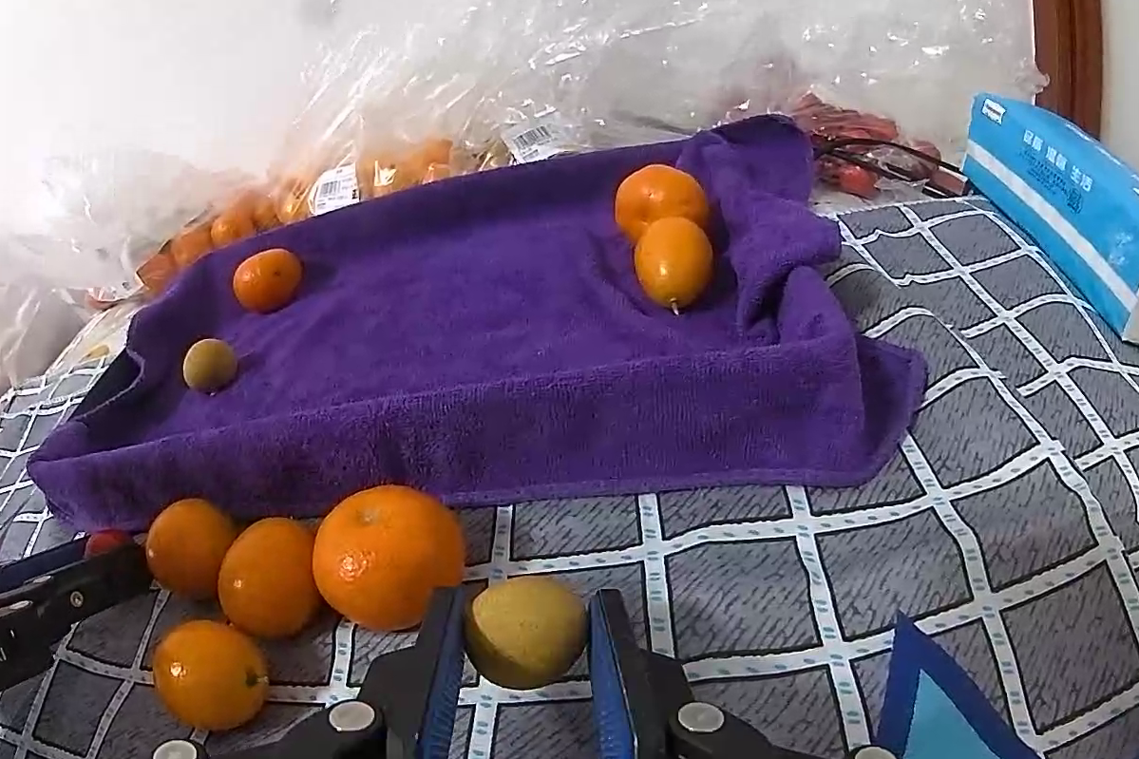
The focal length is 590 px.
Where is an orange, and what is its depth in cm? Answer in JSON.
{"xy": [390, 542], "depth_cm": 13.9}
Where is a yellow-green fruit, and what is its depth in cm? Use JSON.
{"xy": [527, 628], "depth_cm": 10.6}
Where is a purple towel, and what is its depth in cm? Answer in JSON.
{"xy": [469, 341], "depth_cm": 23.3}
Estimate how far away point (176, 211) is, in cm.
38.7
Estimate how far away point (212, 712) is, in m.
0.125
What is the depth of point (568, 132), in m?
0.325
